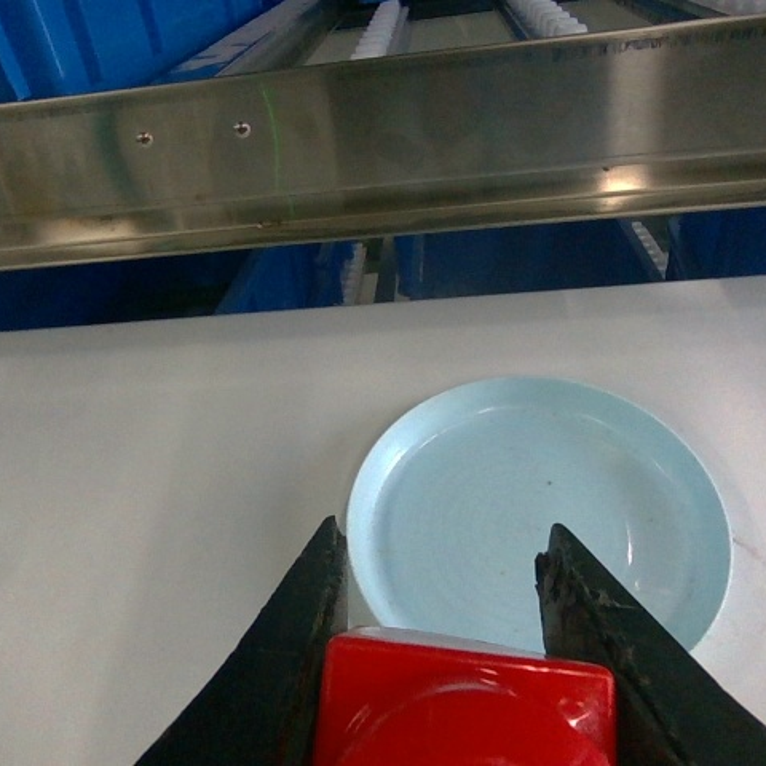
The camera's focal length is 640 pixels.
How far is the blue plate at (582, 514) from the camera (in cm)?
31.5
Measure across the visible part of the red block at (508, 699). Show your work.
Physical size ≈ 3.3 cm
Endpoints: (319, 699), (615, 699)
Size in pixels = 615 − 319 = 296 px
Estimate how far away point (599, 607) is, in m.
0.078
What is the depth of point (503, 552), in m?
0.321
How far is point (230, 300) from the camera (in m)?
0.595
